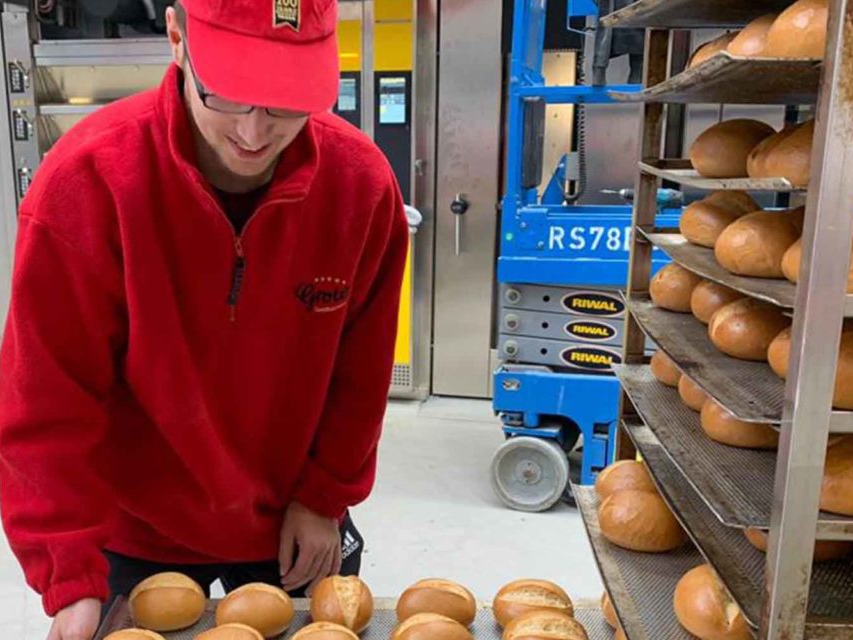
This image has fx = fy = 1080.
### Along whichever side is longest, how long is the red fleece sweater?
Around 64 centimeters, longest side.

### Where along the depth axis is the black pants, counting from the camera?
Depth: 142 centimeters.

